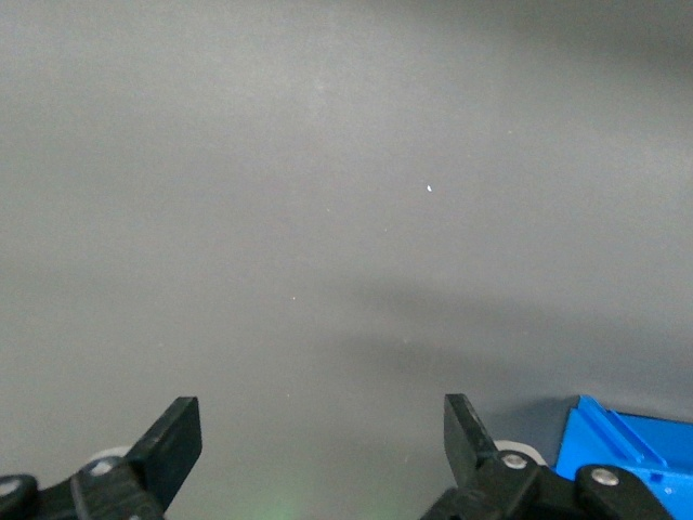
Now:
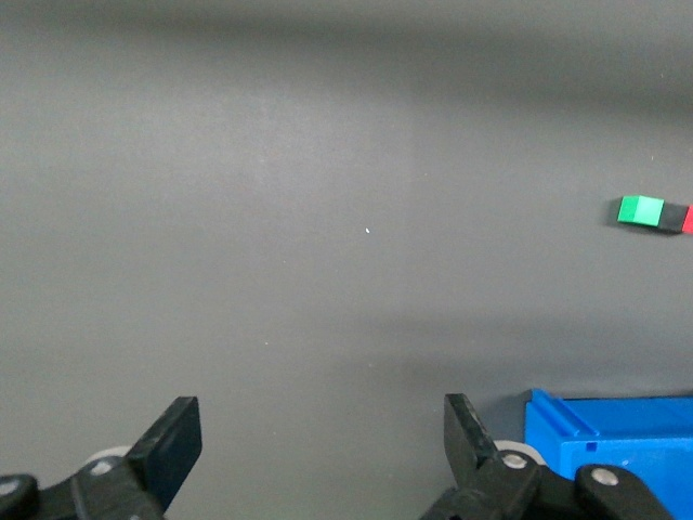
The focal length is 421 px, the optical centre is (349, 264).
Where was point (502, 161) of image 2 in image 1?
[605, 130]
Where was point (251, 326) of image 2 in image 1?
[280, 277]
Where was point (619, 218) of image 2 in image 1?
out of view
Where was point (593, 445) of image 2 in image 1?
[659, 477]
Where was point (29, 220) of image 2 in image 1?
[48, 119]
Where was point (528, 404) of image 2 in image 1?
[574, 411]
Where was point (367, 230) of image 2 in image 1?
[429, 187]
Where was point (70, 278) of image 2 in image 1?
[87, 193]
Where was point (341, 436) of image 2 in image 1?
[360, 410]
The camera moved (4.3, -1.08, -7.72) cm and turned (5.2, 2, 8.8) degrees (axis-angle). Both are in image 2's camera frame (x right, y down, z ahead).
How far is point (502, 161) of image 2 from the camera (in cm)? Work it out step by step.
Match in image 1: (605, 130)
Lens distortion: small
Corrected for the turn = (605, 130) rotated by (-5.2, -2, -8.8) degrees = (559, 139)
Disparity in x = 559 - 502 = 57 px
Pixels from centre = 559 - 349 = 210 px
Depth = (focal length * move right - pixels from centre * move ahead) / disparity = (421 * 4.3 - 210 * (-7.72)) / 57 = (1810.3 - (-1621.2)) / 57 = 3431.5 / 57 = 60.2 cm
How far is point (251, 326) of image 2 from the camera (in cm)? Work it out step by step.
Match in image 1: (280, 277)
Lens distortion: small
Corrected for the turn = (280, 277) rotated by (-5.2, -2, -8.8) degrees = (270, 327)
Disparity in x = 270 - 251 = 19 px
Pixels from centre = 270 - 349 = -79 px
Depth = (focal length * move right - pixels from centre * move ahead) / disparity = (421 * 4.3 - (-79) * (-7.72)) / 19 = (1810.3 - 609.88) / 19 = 1200.42 / 19 = 63.2 cm
